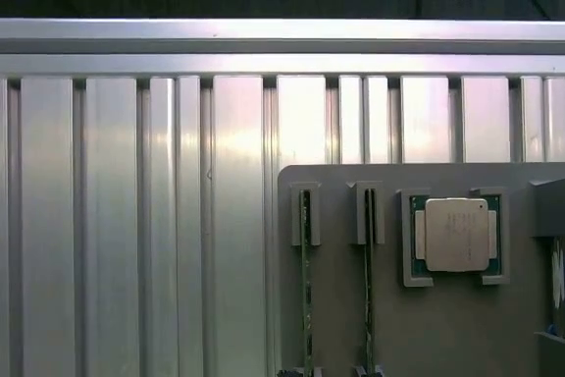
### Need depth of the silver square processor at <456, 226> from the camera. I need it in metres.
0.226

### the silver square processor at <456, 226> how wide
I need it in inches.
1.7

